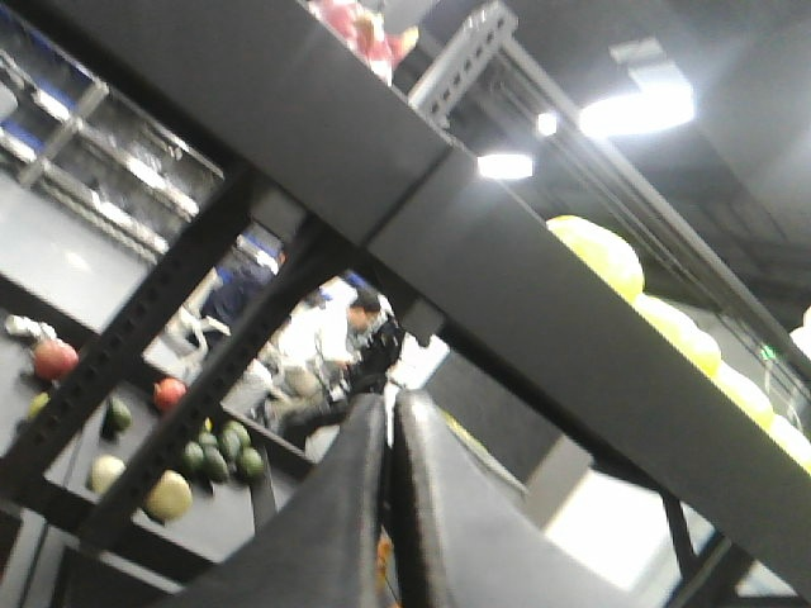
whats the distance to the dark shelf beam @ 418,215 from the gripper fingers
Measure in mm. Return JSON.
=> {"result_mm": 327}
